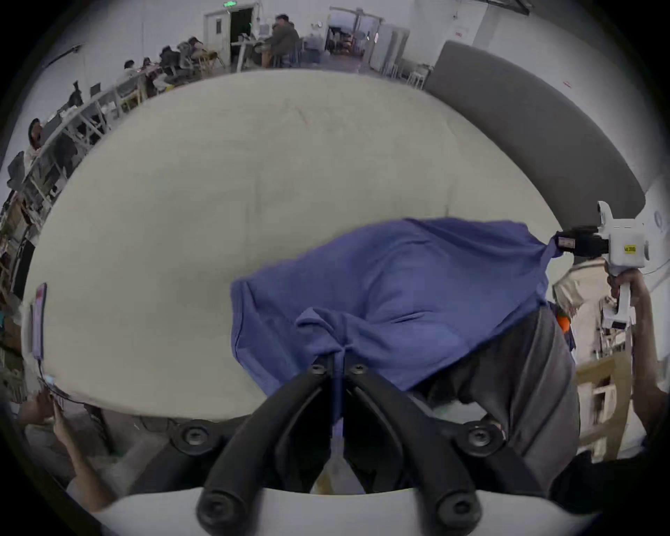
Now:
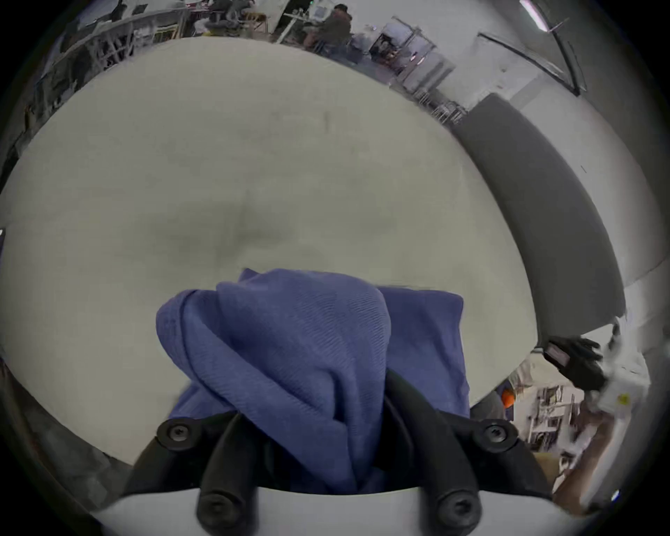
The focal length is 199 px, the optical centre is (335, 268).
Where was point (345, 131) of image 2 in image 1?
[331, 119]
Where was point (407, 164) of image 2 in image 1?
[391, 128]
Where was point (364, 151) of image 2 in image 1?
[351, 128]
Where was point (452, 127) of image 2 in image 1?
[426, 88]
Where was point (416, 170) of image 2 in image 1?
[401, 130]
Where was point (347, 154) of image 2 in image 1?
[338, 134]
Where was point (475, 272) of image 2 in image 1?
[484, 195]
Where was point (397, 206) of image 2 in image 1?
[392, 158]
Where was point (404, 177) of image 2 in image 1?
[392, 137]
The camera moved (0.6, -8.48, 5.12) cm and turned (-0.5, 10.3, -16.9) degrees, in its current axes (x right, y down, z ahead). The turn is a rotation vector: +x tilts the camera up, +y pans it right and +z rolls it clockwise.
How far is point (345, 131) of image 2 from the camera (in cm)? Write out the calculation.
Match in image 1: (331, 119)
Lens distortion: too large to triangulate
Depth ≈ 33.9 cm
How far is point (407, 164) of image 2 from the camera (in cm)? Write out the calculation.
Match in image 1: (391, 128)
Lens distortion: too large to triangulate
Depth ≈ 39.8 cm
